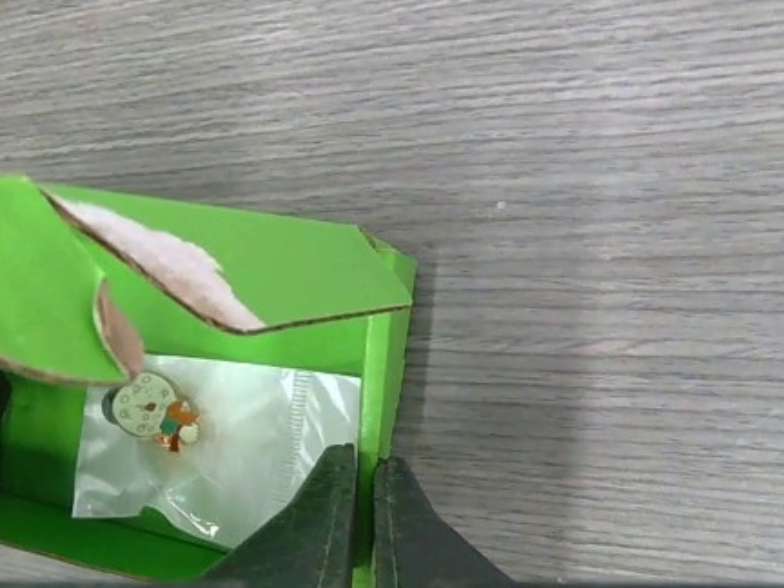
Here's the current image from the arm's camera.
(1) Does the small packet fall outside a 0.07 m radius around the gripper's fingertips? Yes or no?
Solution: No
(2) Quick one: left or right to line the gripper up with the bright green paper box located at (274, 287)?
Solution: left
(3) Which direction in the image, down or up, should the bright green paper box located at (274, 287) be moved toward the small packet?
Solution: down
